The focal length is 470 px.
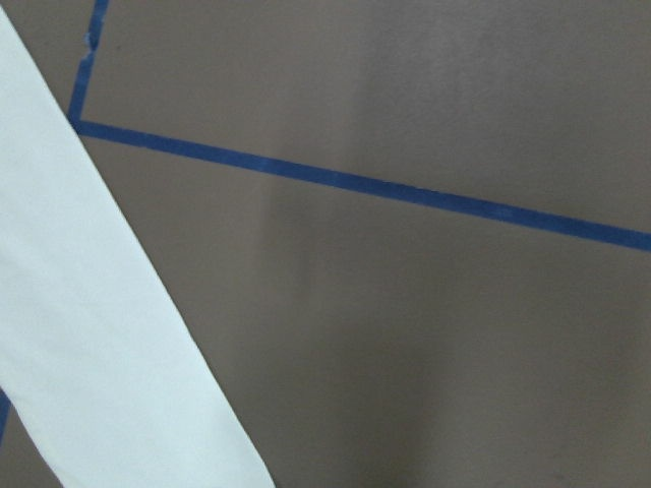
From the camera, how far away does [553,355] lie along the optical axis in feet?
0.875

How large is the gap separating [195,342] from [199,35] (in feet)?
0.642

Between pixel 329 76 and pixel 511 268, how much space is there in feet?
0.520

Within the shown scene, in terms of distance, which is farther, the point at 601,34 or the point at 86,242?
the point at 86,242

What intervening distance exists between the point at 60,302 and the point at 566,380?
312 mm

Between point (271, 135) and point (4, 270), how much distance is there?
198 mm

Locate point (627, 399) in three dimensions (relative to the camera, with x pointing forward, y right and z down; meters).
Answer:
(0.261, 0.167, 0.087)

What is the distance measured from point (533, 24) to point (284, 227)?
0.189 meters

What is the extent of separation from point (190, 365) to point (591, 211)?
25.3 cm

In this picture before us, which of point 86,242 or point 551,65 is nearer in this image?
point 551,65

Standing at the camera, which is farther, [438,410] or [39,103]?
[39,103]

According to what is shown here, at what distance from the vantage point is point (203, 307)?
0.294 meters

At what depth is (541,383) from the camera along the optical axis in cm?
26.7

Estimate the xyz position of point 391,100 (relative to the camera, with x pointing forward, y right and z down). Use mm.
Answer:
(284, 39, -86)

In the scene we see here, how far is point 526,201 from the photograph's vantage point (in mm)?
271

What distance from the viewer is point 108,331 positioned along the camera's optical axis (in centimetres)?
29.8

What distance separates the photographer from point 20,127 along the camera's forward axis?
314 mm

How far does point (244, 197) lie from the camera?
0.294 meters

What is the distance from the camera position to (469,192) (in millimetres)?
276

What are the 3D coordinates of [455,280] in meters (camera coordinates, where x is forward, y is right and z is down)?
(0.275, 0.075, 0.022)

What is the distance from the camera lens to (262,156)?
29.3 centimetres
